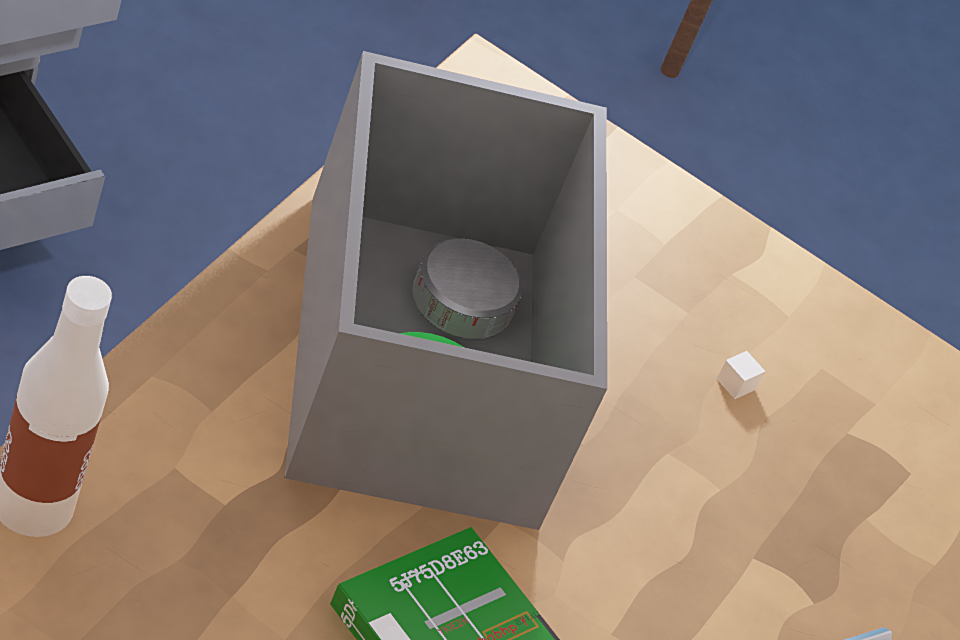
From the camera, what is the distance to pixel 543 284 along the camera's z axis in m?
2.27

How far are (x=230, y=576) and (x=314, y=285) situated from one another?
26.3 centimetres

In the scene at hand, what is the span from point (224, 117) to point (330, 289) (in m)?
1.61

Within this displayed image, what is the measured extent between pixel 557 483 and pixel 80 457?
36.8 cm

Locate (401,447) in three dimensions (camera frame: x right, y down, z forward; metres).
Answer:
(-0.058, 0.094, 2.077)

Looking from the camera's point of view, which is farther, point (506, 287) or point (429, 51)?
point (429, 51)

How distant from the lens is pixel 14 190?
3.32 metres

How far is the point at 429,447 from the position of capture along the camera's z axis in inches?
81.74

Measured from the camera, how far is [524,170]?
2.27 meters

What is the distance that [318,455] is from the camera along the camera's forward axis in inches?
82.15

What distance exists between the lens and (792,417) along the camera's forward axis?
2.30 m

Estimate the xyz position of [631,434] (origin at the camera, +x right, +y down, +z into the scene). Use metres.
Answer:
(0.121, 0.091, 2.237)

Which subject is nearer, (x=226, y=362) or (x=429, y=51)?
(x=226, y=362)

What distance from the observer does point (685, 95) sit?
12.948ft

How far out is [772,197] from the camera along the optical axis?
3.85 m

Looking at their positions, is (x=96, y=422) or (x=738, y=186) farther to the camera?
(x=738, y=186)

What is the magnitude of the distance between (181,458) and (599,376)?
32.2 cm

